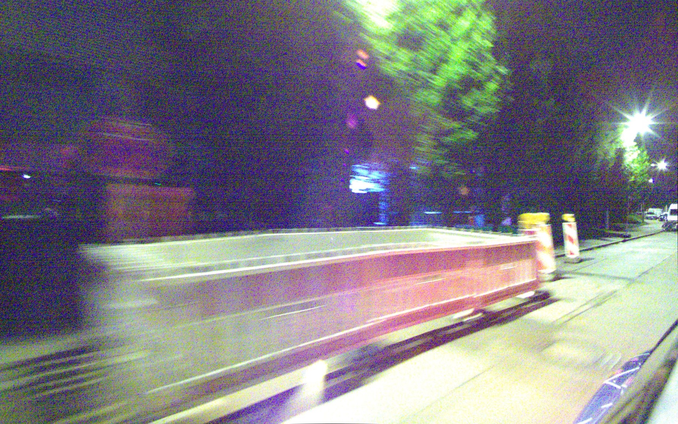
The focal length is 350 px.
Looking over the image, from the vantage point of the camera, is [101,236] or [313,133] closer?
[313,133]

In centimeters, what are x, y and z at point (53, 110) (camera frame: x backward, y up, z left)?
(-1725, 460, 1384)

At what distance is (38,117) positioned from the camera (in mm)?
16892

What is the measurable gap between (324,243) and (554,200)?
62.3ft

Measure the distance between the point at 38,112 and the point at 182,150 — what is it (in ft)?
21.7

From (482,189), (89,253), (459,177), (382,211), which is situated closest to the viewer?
(89,253)

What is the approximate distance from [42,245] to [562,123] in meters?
20.1

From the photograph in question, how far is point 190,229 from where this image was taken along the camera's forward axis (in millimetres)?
17961

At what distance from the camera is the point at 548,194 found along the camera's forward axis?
17.4 metres

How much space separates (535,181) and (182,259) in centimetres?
1653

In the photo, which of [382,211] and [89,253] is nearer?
[89,253]

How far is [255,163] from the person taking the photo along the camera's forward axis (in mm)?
8202

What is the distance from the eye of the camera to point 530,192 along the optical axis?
61.1ft

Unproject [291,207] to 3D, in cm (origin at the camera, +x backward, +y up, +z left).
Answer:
(-874, 1, 108)

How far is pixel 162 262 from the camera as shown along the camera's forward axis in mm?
4395

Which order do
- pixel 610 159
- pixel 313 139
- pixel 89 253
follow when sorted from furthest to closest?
pixel 610 159, pixel 89 253, pixel 313 139

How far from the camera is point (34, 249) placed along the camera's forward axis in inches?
376

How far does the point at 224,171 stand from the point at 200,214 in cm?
1545

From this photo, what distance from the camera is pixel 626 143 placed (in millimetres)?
25296

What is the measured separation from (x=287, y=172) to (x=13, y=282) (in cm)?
531

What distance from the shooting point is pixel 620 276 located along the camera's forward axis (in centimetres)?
832

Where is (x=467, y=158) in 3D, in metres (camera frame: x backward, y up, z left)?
(-11.44, 1.56, -4.34)

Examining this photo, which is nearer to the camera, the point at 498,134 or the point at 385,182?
the point at 385,182
